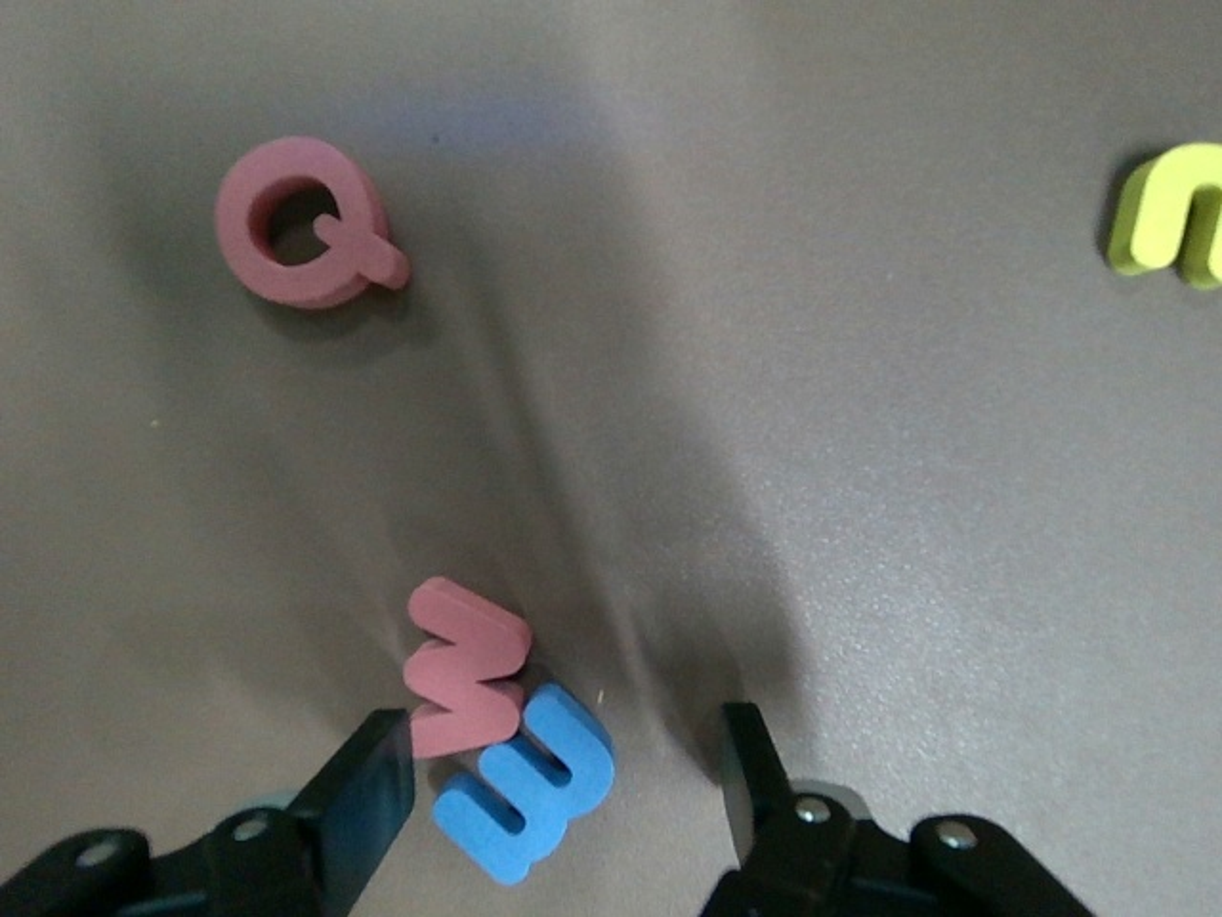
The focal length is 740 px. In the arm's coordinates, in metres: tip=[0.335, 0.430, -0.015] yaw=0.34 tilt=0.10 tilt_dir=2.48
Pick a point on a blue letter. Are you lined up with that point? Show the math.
Blue letter: at (526, 784)
Where the gripper would land: (566, 730)
Error right in the picture ≈ -0.007 m
Error up in the picture ≈ -0.005 m
Picture right, in the arm's axes = (cos(yaw), sin(yaw)) = (cos(0.34), sin(0.34)) = (0.943, 0.333)
Picture up, in the arm's axes = (-sin(yaw), cos(yaw)) = (-0.333, 0.943)
Move = error right × picture right + error up × picture up = -0.007 × (0.943, 0.333) + (-0.005) × (-0.333, 0.943) = (-0.005, -0.007) m
New position = tip + move = (0.335, 0.430) + (-0.005, -0.007) = (0.330, 0.423) m
Length of the move = √((-0.005)² + (-0.007)²) = 0.009 m
Lined up (within 0.02 m)? 0.009 < 0.02, so yes
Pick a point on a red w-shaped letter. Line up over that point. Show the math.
Red w-shaped letter: at (463, 667)
Where the gripper would land: (566, 730)
Error right in the picture ≈ -0.019 m
Error up in the picture ≈ 0.019 m
Picture right, in the arm's axes = (cos(yaw), sin(yaw)) = (cos(0.34), sin(0.34)) = (0.943, 0.333)
Picture up, in the arm's axes = (-sin(yaw), cos(yaw)) = (-0.333, 0.943)
Move = error right × picture right + error up × picture up = -0.019 × (0.943, 0.333) + 0.019 × (-0.333, 0.943) = (-0.024, 0.012) m
New position = tip + move = (0.335, 0.430) + (-0.024, 0.012) = (0.311, 0.442) m
Length of the move = √((-0.024)² + 0.012²) = 0.027 m
Lined up to begin with (within 0.02 m)? 0.027 ≥ 0.02, so no
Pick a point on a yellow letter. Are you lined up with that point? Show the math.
Yellow letter: at (1177, 213)
Where the gripper would land: (566, 730)
Error right in the picture ≈ 0.119 m
Error up in the picture ≈ 0.105 m
Picture right, in the arm's axes = (cos(yaw), sin(yaw)) = (cos(0.34), sin(0.34)) = (0.943, 0.333)
Picture up, in the arm's axes = (-sin(yaw), cos(yaw)) = (-0.333, 0.943)
Move = error right × picture right + error up × picture up = 0.119 × (0.943, 0.333) + 0.105 × (-0.333, 0.943) = (0.077, 0.139) m
New position = tip + move = (0.335, 0.430) + (0.077, 0.139) = (0.412, 0.569) m
Length of the move = √(0.077² + 0.139²) = 0.159 m
Lined up (within 0.02 m)? 0.159 ≥ 0.02, so no
